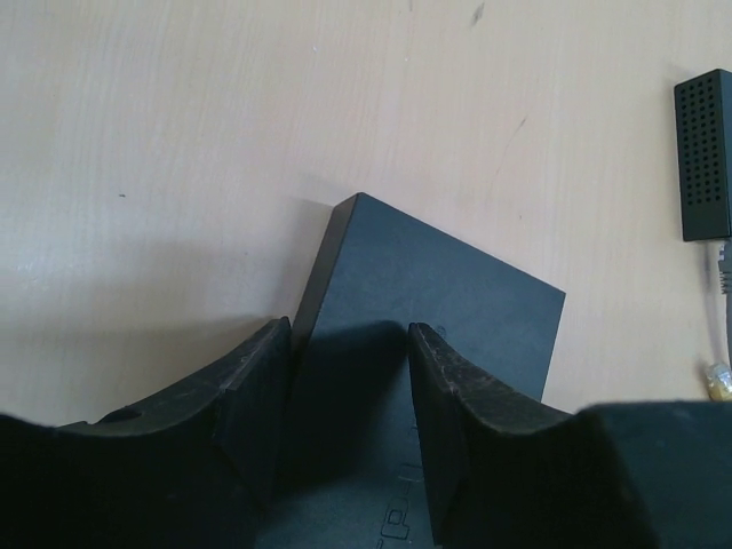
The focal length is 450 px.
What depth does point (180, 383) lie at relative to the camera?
93 millimetres

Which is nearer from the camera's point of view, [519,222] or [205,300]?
[205,300]

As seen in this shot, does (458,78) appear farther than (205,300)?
Yes

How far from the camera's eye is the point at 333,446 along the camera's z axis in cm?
13.4

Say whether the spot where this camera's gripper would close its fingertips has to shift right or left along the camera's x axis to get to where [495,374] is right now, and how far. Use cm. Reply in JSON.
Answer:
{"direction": "right", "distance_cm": 5.1}

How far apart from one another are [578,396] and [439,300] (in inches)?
4.72

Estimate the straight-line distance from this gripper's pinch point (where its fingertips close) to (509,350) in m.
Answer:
0.06

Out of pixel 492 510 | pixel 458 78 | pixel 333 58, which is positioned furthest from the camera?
pixel 458 78

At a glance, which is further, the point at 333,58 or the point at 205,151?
the point at 333,58

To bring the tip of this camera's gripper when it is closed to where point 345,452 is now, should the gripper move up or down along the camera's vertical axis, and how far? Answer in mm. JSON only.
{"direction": "down", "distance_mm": 36}

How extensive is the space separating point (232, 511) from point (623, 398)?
0.23 m

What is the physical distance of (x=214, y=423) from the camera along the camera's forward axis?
0.251 ft

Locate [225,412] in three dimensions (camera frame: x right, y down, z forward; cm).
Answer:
(-2.6, 2.4, 8.2)

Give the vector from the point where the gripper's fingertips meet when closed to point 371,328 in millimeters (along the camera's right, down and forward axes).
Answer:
(6, -1, -9)

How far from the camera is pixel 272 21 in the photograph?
158mm

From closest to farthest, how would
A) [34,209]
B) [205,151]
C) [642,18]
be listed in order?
[34,209], [205,151], [642,18]

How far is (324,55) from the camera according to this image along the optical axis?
0.547 feet

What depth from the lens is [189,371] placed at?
0.14 meters

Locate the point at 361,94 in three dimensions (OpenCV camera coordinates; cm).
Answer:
(-0.3, -7.2, 17.3)

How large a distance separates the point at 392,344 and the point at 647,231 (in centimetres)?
19.5

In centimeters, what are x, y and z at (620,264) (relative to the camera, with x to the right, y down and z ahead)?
(13.7, -0.9, 24.2)

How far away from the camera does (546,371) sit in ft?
0.56

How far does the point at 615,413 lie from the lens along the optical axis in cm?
3.4

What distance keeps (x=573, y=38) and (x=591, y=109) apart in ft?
0.12

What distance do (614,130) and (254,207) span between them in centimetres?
20.5

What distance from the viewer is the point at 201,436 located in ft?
0.23

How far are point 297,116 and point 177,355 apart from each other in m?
0.09
